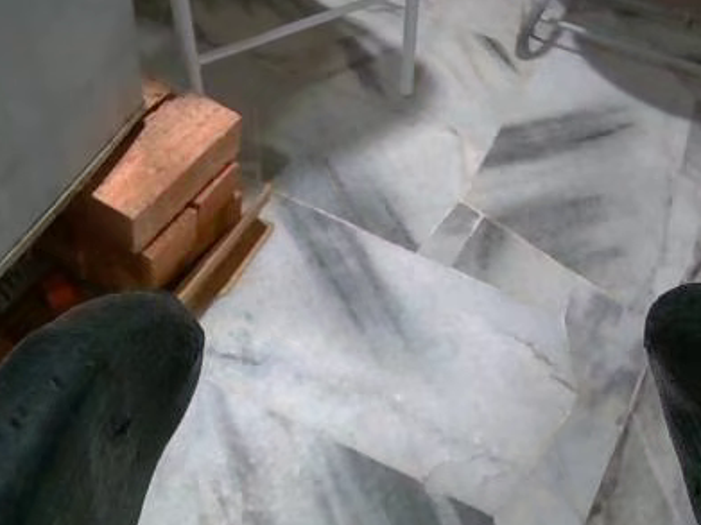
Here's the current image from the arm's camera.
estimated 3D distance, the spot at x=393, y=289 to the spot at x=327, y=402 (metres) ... 0.199
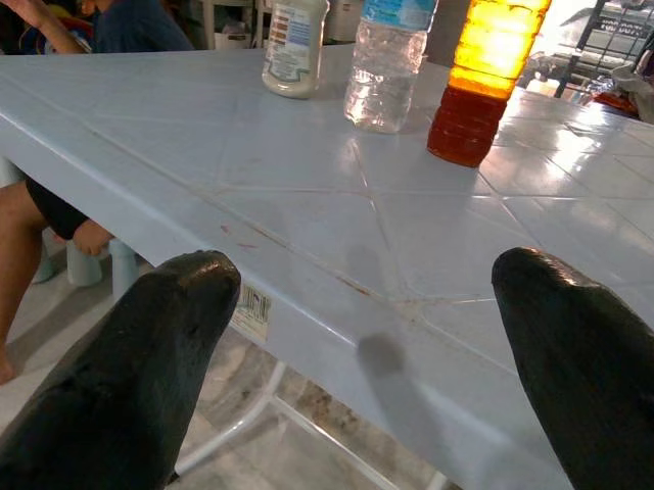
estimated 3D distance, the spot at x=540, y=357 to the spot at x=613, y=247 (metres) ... 0.257
